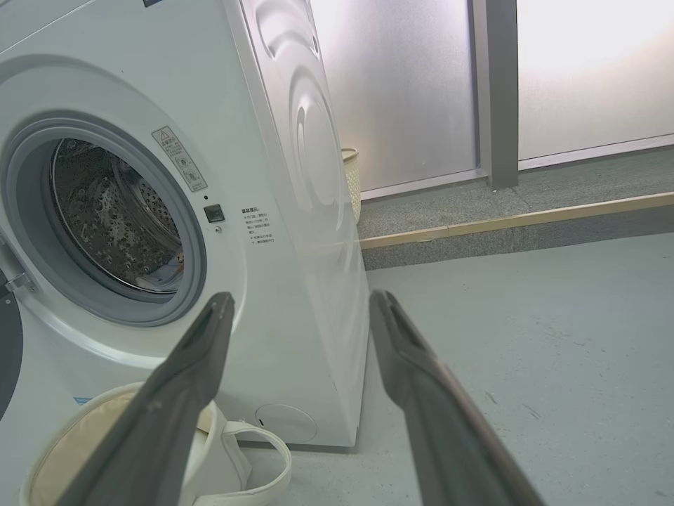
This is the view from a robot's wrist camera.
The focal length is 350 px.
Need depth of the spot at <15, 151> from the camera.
43.4 cm
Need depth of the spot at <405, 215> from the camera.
125.1 cm
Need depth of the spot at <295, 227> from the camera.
44.9 cm
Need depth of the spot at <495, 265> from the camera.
108.1 cm
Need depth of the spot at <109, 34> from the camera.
33.3 cm
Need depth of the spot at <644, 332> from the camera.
75.9 cm
